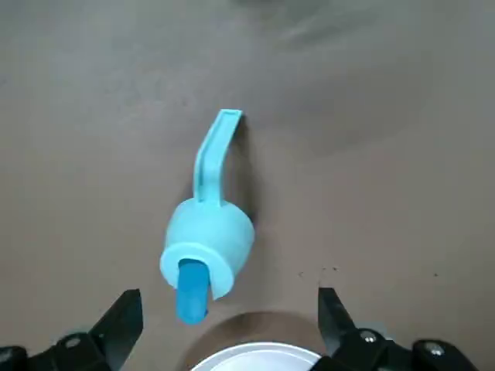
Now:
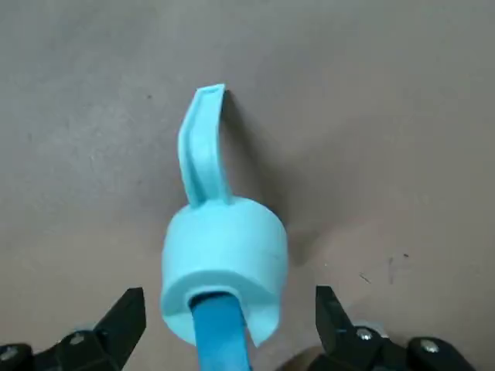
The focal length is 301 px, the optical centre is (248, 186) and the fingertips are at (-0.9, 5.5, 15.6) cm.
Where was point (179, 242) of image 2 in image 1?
[181, 222]
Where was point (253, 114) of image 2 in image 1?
[258, 136]
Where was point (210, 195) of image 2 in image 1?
[209, 197]
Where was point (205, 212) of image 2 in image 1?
[203, 207]
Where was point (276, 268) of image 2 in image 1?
[240, 256]
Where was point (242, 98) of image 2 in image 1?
[253, 123]
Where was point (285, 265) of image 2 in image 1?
[247, 255]
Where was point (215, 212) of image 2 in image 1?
[210, 209]
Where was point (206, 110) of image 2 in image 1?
[223, 129]
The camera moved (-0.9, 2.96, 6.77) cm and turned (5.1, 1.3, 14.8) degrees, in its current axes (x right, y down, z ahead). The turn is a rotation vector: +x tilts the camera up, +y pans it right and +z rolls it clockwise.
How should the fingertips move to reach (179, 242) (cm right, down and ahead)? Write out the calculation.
Match in image 1: (181, 222)
Lens distortion: small
Without the rotation = (181, 222) rotated by (-5.1, -1.3, -14.8) degrees = (188, 267)
Disparity in y = 267 - 242 = 25 px
Pixels from centre = 267 - 186 = 81 px
Depth = (focal length * move down - pixels from centre * move ahead) / disparity = (301 * 2.96 - 81 * 6.77) / 25 = (890.96 - 548.37) / 25 = 342.59 / 25 = 13.7 cm
Right of the camera = (x - centre x) * depth / focal length = (179 - 248) * 13.7 / 301 = -3.1 cm
Down from the camera = (y - centre y) * depth / focal length = (242 - 186) * 13.7 / 301 = 2.5 cm
Offset = (right, down, depth) - fingertips = (-3.1, 2.5, 13.7) - (-0.9, 5.5, 15.6) = (-2.2, -3.0, -1.9) cm
If I closed now, would that point be between the fingertips? no
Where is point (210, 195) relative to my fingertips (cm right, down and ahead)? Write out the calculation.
Match in image 1: (209, 197)
Lens distortion: small
Without the rotation = (209, 197) rotated by (-5.1, -1.3, -14.8) degrees = (209, 234)
Disparity in y = 234 - 195 = 39 px
Pixels from centre = 234 - 186 = 48 px
Depth = (focal length * move down - pixels from centre * move ahead) / disparity = (301 * 2.96 - 48 * 6.77) / 39 = (890.96 - 324.96) / 39 = 566 / 39 = 14.5 cm
Right of the camera = (x - centre x) * depth / focal length = (210 - 248) * 14.5 / 301 = -1.8 cm
Down from the camera = (y - centre y) * depth / focal length = (195 - 186) * 14.5 / 301 = 0.4 cm
Offset = (right, down, depth) - fingertips = (-1.8, 0.4, 14.5) - (-0.9, 5.5, 15.6) = (-0.9, -5.1, -1.1) cm
If I closed now, would that point be between the fingertips? no
